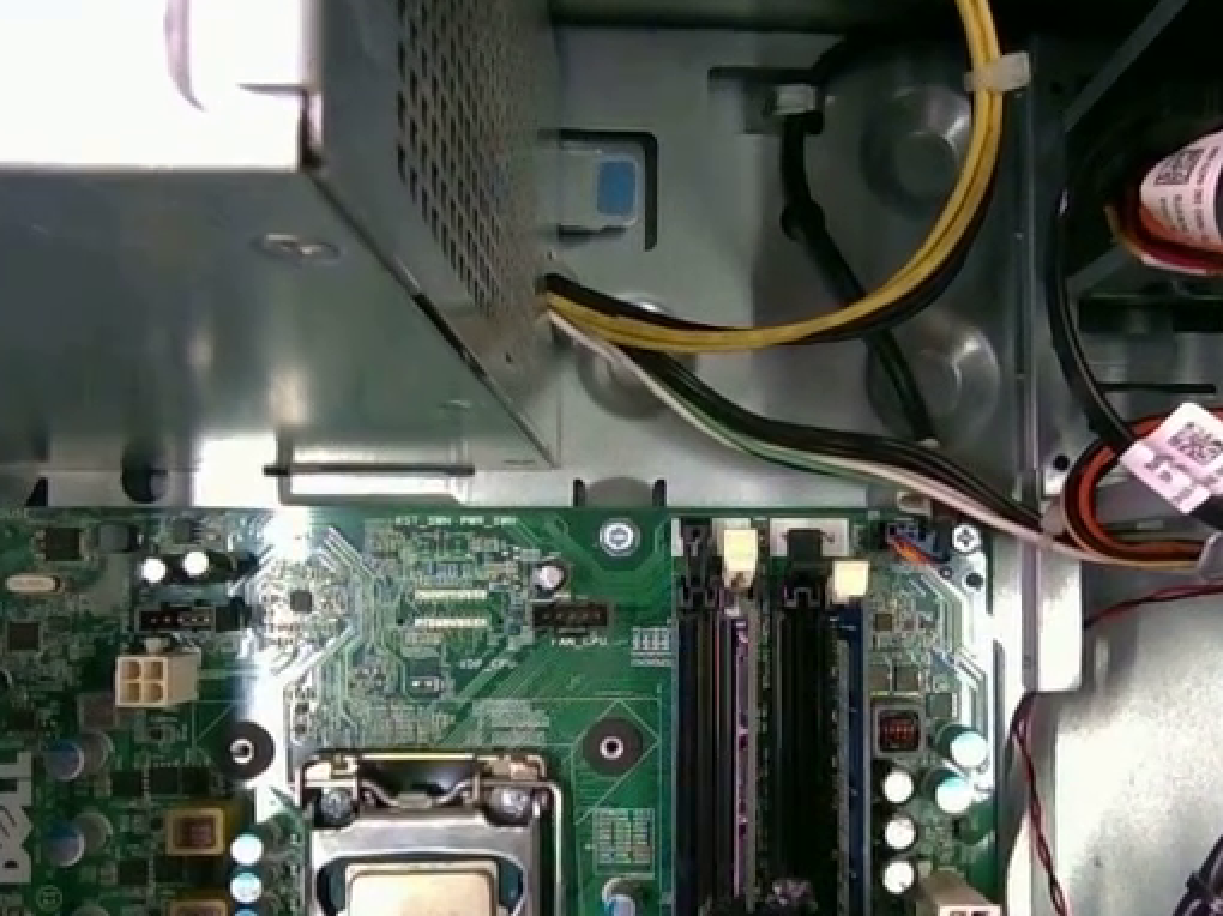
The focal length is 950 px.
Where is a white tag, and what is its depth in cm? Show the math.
Position in the image: (1178, 195)
Opposite edges: (1146, 176), (1218, 184)
Apparent span = sqrt((1218 - 1146)^2 + (184 - 176)^2) = 72 px
Real span: about 1.2 cm
Distance from the camera = focal length * real span / apparent span = 950 * 1.2 / 72 = 15.8 cm
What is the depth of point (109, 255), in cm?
7.0
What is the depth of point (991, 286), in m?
0.211
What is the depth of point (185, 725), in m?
0.193
